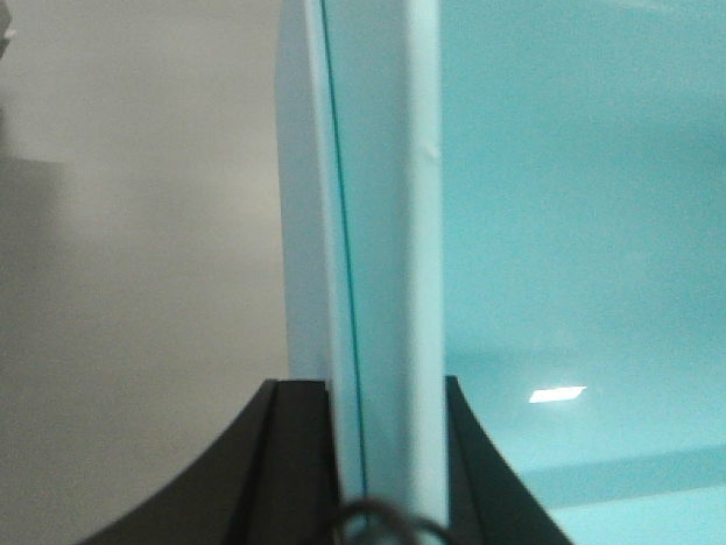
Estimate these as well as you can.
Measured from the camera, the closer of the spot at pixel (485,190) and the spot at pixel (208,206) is the spot at pixel (485,190).
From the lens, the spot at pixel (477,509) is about 3 inches away.
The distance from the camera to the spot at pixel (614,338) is 9 inches.
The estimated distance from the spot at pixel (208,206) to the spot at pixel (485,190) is 51 inches.
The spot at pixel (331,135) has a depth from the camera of 4 inches.
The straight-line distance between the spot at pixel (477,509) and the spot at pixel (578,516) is 7 inches.
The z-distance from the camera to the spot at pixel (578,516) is 9 inches.
